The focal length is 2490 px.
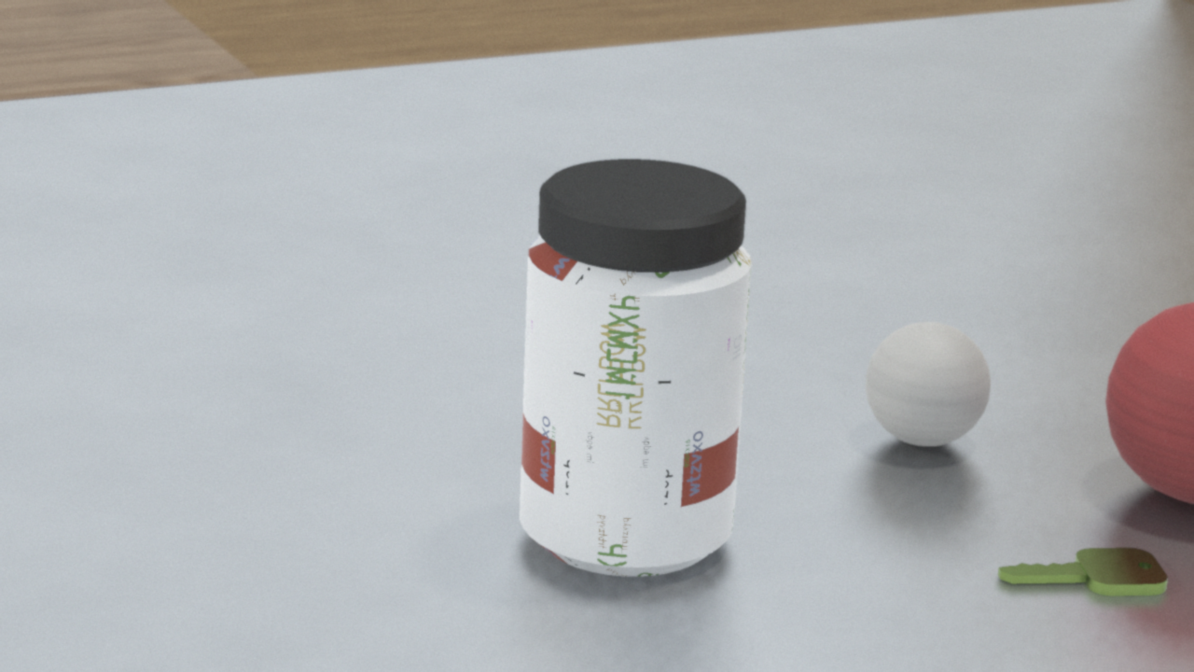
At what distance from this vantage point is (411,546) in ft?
2.37

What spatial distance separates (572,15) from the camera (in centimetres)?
390.9

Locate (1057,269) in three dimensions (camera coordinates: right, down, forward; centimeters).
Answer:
(17.8, -2.6, 96.4)

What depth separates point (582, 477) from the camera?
2.281ft

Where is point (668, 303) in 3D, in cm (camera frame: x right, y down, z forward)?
(1.9, -0.9, 67.4)

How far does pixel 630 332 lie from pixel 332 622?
113 mm

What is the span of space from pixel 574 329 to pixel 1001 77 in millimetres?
588

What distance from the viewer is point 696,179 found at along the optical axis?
27.66 inches

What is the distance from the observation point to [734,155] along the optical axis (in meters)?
1.08

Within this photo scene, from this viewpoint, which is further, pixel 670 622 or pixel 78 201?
pixel 78 201

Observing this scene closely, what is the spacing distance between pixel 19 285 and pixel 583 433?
0.30 m

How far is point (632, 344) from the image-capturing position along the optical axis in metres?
0.68

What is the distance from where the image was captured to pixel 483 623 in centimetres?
68.1

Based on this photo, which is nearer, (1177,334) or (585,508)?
(585,508)

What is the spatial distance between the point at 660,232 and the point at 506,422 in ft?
0.51

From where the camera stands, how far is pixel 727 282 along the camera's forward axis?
683 millimetres

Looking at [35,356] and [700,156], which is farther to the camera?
[700,156]

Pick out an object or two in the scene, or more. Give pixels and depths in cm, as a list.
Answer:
- jar (634, 365): 67.9 cm
